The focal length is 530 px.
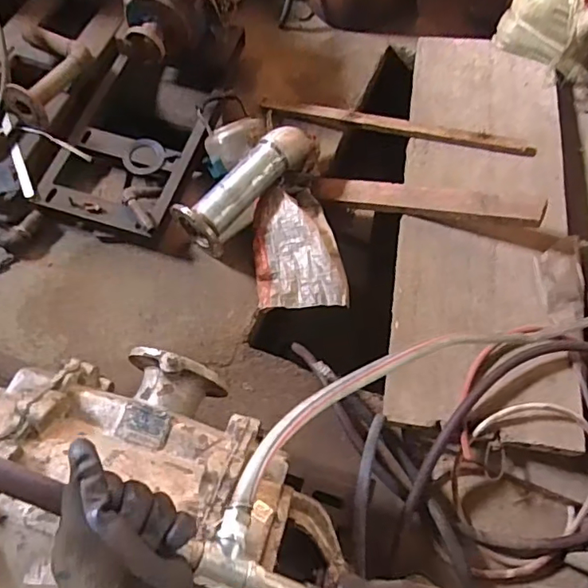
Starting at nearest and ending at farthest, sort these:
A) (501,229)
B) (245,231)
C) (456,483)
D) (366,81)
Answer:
1. (456,483)
2. (501,229)
3. (245,231)
4. (366,81)

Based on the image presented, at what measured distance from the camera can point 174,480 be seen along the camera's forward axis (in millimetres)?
823

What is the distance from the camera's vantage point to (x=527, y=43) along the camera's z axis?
1.803 m

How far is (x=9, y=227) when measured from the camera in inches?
61.94

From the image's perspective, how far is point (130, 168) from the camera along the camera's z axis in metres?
1.665

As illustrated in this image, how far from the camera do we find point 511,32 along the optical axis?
1850mm

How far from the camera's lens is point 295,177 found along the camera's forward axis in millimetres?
1663

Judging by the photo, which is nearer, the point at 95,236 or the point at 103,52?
the point at 95,236

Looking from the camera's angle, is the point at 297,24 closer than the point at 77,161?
No

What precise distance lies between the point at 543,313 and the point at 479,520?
56.0 centimetres

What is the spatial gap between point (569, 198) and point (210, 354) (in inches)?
45.58

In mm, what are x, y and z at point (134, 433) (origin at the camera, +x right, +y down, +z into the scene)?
(-272, 237, 903)

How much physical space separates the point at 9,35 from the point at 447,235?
1563 millimetres

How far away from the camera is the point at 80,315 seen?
1524 millimetres

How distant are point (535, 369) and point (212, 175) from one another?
1106 millimetres

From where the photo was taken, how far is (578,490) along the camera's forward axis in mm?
1296

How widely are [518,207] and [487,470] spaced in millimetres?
691

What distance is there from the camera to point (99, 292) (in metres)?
1.562

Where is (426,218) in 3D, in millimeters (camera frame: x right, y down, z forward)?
(395, -224, 1577)

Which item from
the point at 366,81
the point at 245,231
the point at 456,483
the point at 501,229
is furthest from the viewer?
the point at 366,81

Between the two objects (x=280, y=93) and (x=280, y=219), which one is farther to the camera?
(x=280, y=93)

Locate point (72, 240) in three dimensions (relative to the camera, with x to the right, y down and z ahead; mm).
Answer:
(-668, -163, 1601)

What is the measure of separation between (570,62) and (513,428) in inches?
48.99
